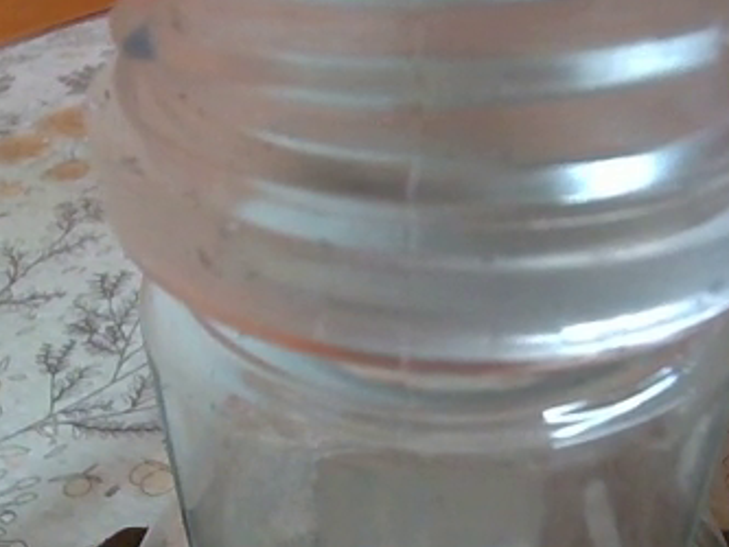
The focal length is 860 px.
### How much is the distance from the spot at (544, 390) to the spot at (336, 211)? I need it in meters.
0.055 m

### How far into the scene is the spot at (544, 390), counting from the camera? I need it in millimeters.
164 mm

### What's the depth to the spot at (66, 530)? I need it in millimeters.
210 mm

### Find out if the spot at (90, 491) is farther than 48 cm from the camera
no

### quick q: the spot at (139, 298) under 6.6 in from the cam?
no

